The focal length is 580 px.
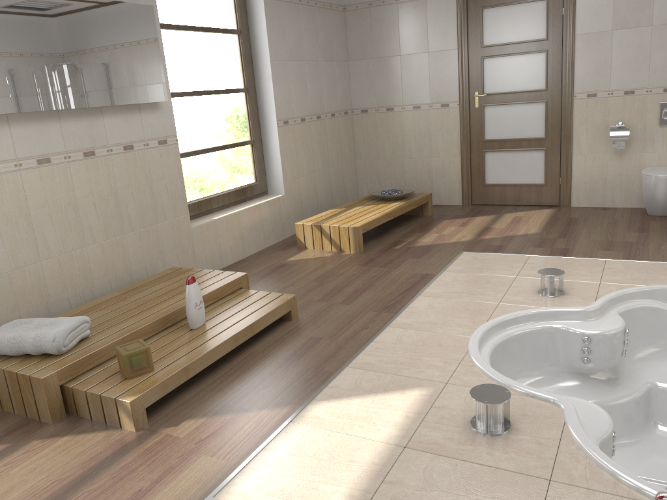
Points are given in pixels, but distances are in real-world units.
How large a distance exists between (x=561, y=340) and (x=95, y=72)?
3.03 m

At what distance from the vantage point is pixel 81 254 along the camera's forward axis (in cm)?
342

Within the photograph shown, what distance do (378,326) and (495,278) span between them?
40.9 inches

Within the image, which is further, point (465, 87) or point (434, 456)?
point (465, 87)

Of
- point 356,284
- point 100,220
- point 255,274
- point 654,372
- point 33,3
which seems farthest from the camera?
point 255,274

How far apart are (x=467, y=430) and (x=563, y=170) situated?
4029mm

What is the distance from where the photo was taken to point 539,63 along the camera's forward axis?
541 cm

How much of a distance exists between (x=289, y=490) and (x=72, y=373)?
47.5 inches

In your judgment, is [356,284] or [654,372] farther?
[356,284]

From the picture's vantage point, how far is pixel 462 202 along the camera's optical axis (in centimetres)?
607

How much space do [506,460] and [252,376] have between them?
49.0 inches

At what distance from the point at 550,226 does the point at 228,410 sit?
11.5ft

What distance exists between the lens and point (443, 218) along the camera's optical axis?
5587mm

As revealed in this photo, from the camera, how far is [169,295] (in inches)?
131

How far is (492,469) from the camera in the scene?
76.5 inches

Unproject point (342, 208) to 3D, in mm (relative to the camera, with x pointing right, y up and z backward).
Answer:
(88, 392, -5391)

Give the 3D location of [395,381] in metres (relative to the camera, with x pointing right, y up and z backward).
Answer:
(0.28, -0.59, -2.58)

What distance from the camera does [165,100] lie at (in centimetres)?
383

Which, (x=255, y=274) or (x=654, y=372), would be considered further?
(x=255, y=274)

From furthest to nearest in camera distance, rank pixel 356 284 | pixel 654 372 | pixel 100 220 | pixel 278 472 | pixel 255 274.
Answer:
1. pixel 255 274
2. pixel 356 284
3. pixel 100 220
4. pixel 654 372
5. pixel 278 472

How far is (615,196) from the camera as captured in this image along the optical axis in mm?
5383

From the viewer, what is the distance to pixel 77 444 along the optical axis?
2301 mm

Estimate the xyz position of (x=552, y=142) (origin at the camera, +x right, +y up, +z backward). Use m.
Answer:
(2.09, 1.03, -5.53)
